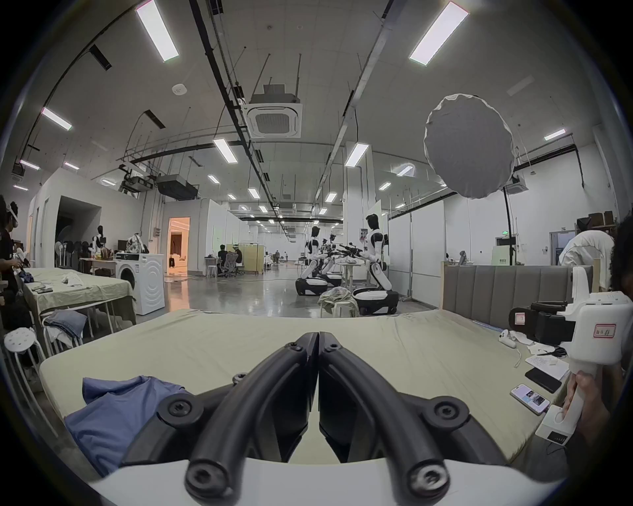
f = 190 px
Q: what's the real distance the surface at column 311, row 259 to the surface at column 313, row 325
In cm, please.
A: ~318.7 centimeters
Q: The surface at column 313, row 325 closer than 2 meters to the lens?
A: yes
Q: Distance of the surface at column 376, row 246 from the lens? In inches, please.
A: ~105.0 inches
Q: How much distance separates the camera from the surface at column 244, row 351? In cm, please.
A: ~65.2 centimeters
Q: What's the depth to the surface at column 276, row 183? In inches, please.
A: ~344.3 inches
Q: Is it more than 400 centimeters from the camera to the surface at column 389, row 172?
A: yes
